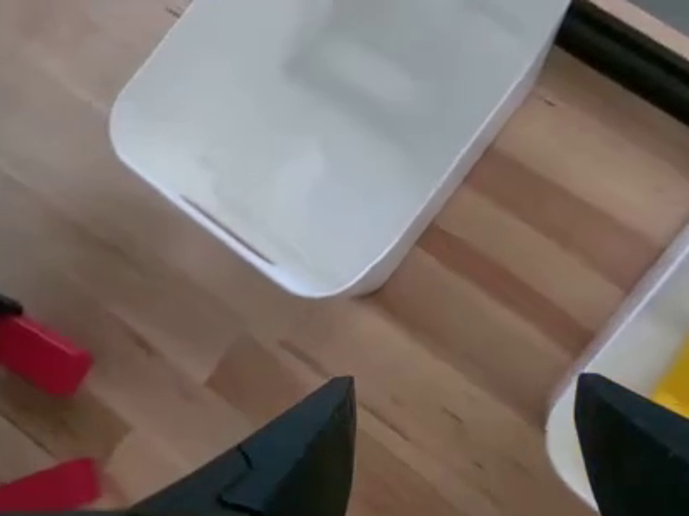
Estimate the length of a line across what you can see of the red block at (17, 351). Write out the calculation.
Physical size ≈ 3.0 cm
Edges: (7, 369), (34, 322)
Size in the image = √((34 - 7)² + (369 - 322)²) = 54 px
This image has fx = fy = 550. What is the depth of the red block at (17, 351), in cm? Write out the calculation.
Distance from the camera = focal length × physical size / size in the image = 550 × 3.0 / 54 = 30.6 cm
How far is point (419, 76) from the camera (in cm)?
31.6
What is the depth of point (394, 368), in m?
0.303
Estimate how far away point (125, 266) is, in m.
0.322
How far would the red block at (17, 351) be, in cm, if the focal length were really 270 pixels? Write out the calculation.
Distance from the camera = focal length × physical size / size in the image = 270 × 3.0 / 54 = 15.0 cm
